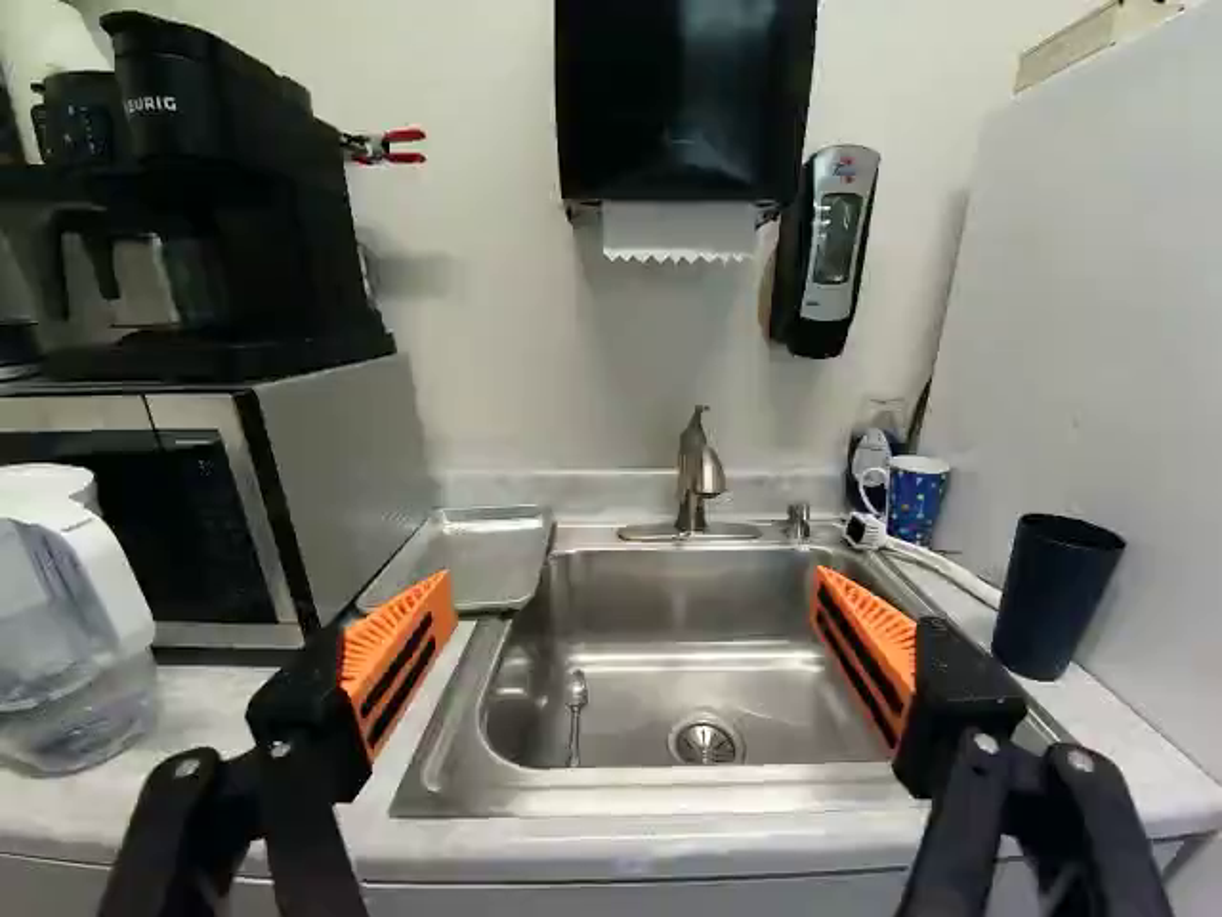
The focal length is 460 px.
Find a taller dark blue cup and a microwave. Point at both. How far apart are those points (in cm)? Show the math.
Taller dark blue cup: pixel (1062, 558), depth ≈ 44.8 cm
Microwave: pixel (256, 501), depth ≈ 45.1 cm
Offset in the image plane ≈ 80.8 cm
Depth offset = 45.1 - 44.8 = 0.3 cm
Total distance = √(offset in the image plane² + depth offset²) = √(80.8² + 0.3²) = 80.8 cm
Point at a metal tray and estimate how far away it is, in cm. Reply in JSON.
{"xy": [489, 549], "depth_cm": 77.7}
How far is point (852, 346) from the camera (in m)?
0.83
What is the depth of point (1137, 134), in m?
0.44
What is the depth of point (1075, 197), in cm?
52.0
